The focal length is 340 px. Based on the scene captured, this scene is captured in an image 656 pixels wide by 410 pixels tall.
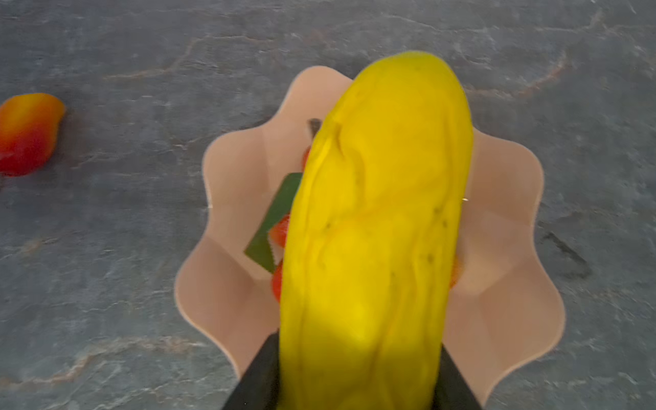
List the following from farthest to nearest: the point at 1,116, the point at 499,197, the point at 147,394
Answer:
1. the point at 1,116
2. the point at 147,394
3. the point at 499,197

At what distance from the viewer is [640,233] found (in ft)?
0.894

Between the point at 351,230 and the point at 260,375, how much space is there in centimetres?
3.6

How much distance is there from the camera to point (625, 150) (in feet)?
0.951

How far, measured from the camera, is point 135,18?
39.6cm

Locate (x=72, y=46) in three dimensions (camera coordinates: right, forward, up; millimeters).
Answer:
(-293, 394, 172)

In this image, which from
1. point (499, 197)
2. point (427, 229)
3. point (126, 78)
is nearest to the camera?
point (427, 229)

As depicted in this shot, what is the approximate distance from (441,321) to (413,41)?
336mm

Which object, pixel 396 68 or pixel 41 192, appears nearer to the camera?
pixel 396 68

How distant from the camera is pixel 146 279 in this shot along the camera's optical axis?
1.023ft

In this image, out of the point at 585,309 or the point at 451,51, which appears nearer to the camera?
the point at 585,309

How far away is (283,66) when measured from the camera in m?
0.354

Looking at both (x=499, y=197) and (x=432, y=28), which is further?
(x=432, y=28)

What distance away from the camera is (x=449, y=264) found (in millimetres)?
72

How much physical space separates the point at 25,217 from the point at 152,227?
0.126 meters

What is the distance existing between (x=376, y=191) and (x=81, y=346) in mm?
329

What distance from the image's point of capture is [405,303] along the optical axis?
6.9cm

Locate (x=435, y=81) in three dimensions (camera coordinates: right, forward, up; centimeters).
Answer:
(2.5, 7.4, 2.6)

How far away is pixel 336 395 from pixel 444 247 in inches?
1.36

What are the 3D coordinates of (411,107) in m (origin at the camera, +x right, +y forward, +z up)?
(0.018, 0.072, 0.020)

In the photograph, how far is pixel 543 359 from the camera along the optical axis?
0.260m

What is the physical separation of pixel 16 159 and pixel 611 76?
22.09 inches

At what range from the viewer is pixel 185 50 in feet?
1.227
